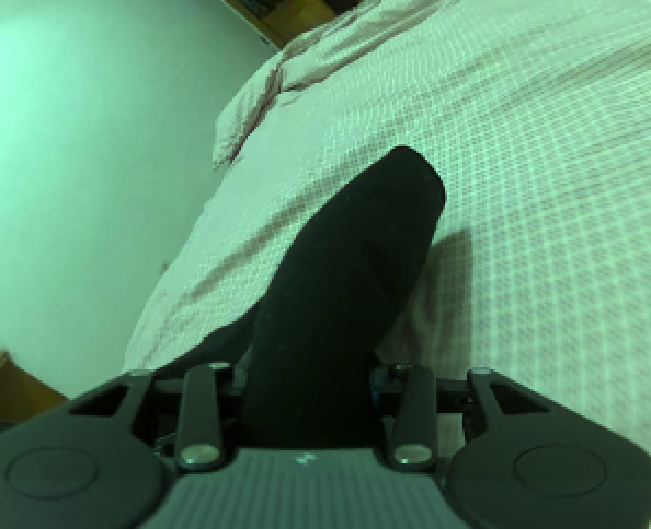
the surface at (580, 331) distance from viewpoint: 6 in
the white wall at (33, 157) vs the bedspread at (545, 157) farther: the white wall
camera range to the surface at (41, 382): 43 in
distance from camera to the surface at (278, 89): 40 in
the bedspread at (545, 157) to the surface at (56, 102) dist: 85 in
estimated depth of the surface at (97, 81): 64 in
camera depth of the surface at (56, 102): 55 in
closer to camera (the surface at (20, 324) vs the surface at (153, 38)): the surface at (20, 324)
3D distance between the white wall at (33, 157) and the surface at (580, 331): 79 in
